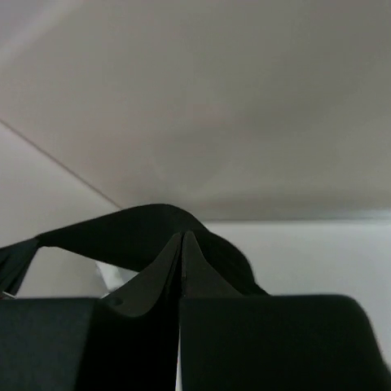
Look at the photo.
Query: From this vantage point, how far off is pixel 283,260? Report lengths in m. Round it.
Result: It's roughly 0.63 m from the lens.
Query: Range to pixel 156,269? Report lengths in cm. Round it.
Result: 10 cm or so.
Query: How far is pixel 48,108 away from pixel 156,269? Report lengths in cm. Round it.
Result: It comes to 64 cm.
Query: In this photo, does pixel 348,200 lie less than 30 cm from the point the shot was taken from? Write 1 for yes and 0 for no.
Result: 0
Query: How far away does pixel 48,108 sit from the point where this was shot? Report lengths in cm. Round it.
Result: Its depth is about 63 cm.
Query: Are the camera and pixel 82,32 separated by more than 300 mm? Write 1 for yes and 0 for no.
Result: 1
